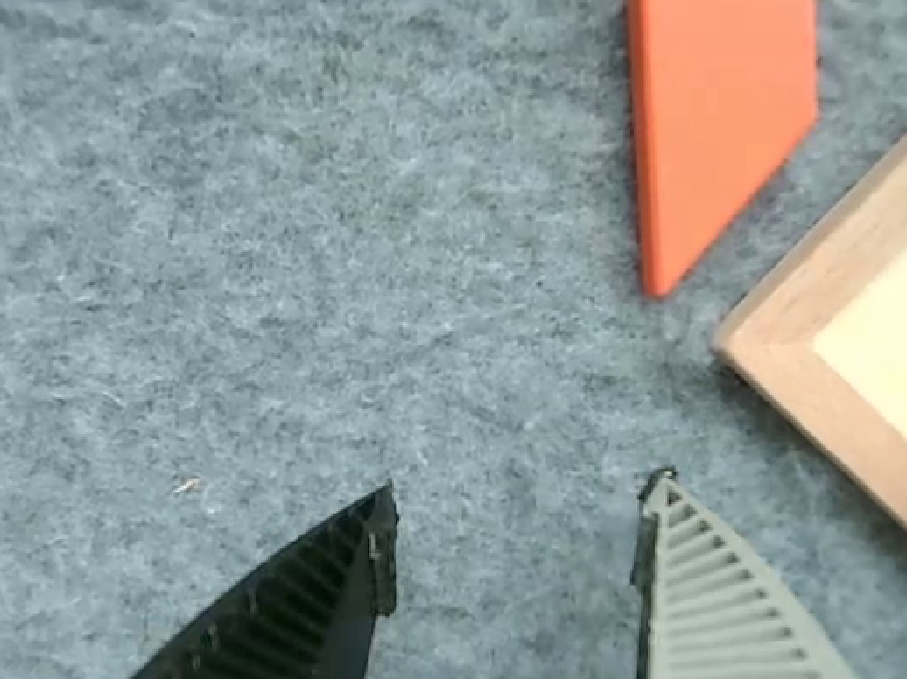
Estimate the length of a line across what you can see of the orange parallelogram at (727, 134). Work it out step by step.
True size ~ 2.5 cm
Opposite edges: (634, 136), (806, 134)
Size in pixels = sqrt((806 - 634)**2 + (136 - 134)**2) = 172 px
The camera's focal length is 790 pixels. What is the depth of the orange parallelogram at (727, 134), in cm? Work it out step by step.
Depth = focal length * true size / size in pixels = 790 * 2.5 / 172 = 11.5 cm
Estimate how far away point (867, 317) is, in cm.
12.8
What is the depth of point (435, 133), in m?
0.13
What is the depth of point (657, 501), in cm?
11.1
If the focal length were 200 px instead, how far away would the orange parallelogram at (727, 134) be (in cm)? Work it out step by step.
Depth = focal length * true size / size in pixels = 200 * 2.5 / 172 = 2.9 cm
